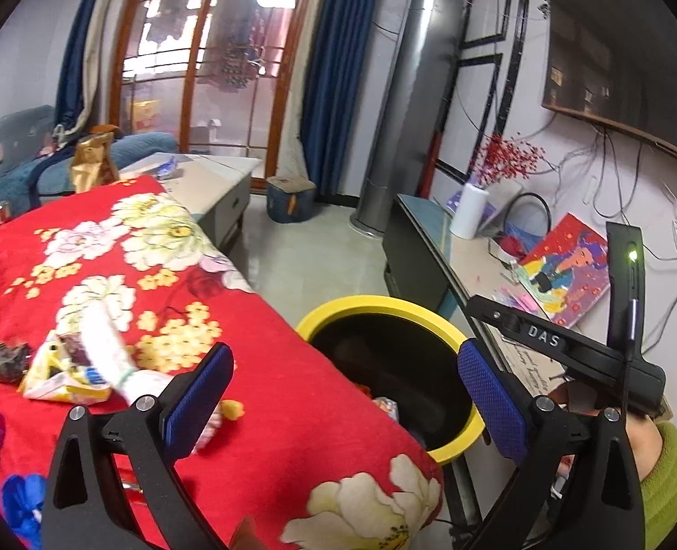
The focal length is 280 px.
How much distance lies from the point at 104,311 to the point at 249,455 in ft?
0.494

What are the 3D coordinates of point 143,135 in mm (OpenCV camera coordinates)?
(-1460, -1032, 1499)

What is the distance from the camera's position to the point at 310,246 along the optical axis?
157.8 centimetres

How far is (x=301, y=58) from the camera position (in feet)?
4.574

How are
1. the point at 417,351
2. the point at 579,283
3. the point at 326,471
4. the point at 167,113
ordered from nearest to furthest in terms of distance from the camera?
the point at 326,471 → the point at 417,351 → the point at 579,283 → the point at 167,113

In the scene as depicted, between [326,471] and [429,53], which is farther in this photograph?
[429,53]

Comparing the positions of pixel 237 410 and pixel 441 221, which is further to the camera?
pixel 441 221

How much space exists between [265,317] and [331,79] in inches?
70.50

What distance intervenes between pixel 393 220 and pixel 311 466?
1.189 meters

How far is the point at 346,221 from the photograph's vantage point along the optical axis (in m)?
1.945

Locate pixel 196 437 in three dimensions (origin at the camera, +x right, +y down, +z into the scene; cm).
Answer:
(-4.7, 5.3, 7.1)

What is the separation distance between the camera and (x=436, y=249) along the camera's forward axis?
0.845 m

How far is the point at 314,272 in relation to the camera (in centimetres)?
138.1

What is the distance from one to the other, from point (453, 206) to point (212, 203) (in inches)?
39.66

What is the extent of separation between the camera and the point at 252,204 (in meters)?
1.904

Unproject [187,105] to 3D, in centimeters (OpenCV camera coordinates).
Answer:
(-122.8, -136.5, 170.8)

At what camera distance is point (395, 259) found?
119.5cm

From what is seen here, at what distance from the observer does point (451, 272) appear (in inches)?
28.90

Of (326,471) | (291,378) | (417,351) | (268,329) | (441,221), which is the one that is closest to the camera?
(326,471)

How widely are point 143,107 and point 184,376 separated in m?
2.745

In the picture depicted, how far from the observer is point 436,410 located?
16.23 inches

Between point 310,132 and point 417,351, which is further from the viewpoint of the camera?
point 310,132

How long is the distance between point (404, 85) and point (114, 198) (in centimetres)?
158.1
